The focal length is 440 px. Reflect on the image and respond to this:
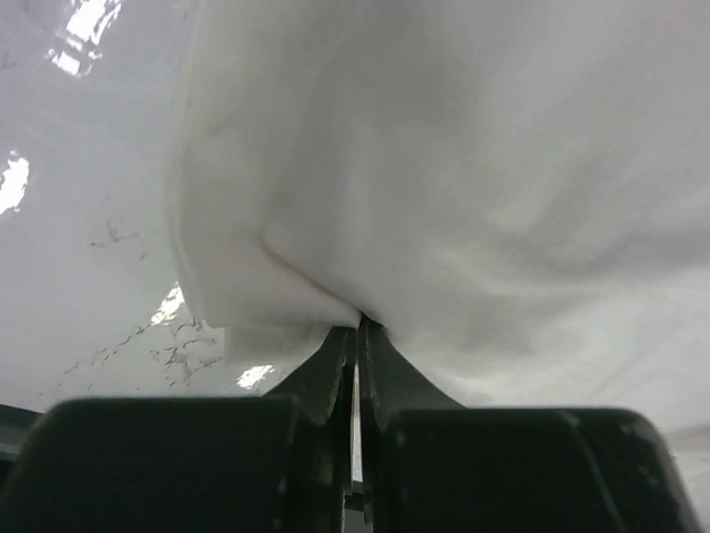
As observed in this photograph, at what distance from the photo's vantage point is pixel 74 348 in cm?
14.1

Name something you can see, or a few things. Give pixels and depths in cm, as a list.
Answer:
- cream cloth [466,167]: 11.6 cm

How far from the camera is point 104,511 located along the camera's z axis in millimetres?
29

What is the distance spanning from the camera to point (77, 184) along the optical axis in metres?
0.103

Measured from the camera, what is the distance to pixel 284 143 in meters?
0.105

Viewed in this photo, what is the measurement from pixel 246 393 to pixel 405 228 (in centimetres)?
9.5

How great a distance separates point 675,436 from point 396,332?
0.753 feet

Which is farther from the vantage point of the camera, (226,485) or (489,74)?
(489,74)

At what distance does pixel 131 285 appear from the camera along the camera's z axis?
0.414ft

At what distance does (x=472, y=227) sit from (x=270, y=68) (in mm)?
73

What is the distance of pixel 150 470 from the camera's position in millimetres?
31

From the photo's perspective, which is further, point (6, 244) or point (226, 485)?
point (6, 244)

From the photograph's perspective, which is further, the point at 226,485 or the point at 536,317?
the point at 536,317

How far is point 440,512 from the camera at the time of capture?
2.9 centimetres

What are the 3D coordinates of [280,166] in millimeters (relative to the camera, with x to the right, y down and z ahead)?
(-20, -25, 108)

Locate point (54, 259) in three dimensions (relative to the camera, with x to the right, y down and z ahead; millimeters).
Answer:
(-83, -2, 116)

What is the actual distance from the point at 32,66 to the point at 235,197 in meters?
0.047

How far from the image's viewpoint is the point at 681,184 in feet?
0.422
